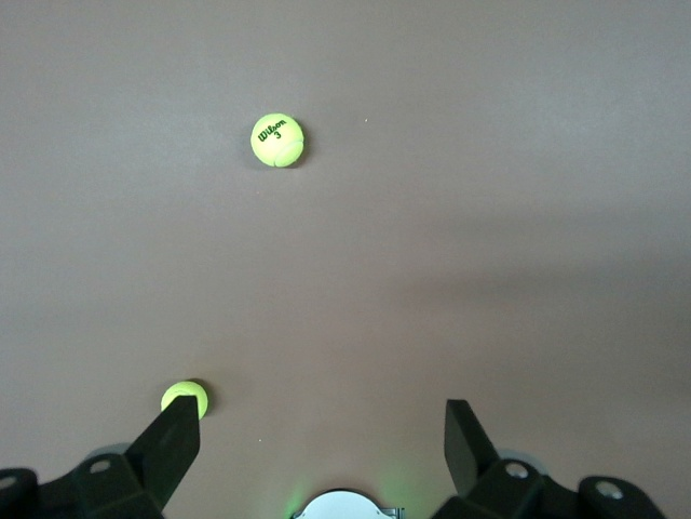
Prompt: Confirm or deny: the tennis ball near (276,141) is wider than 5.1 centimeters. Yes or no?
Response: Yes.

